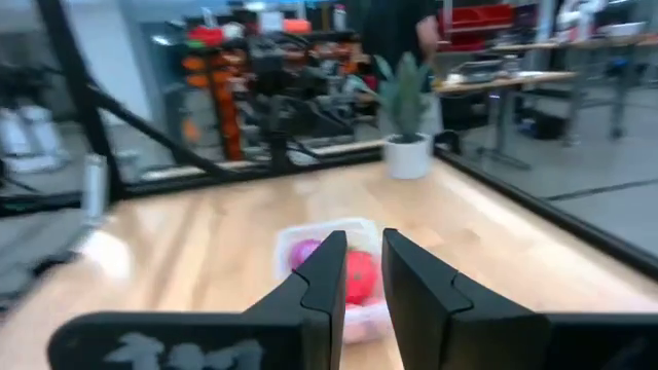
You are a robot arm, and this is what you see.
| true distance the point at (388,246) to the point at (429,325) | 3cm |
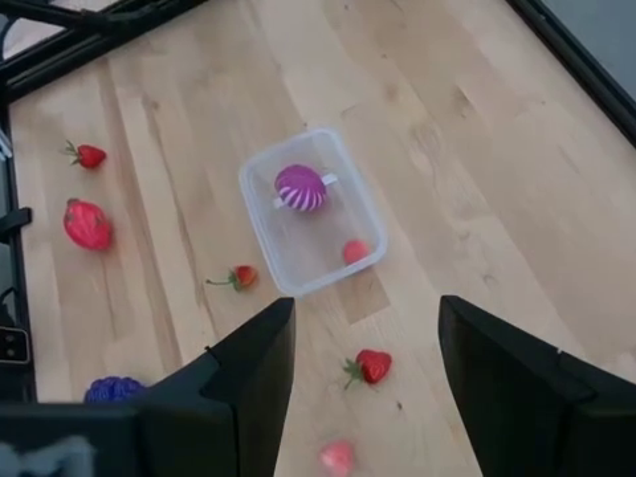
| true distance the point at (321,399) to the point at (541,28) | 49cm |
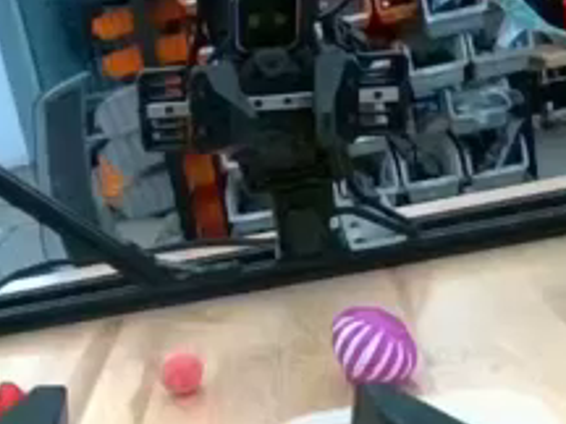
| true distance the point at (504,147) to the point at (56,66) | 298cm |
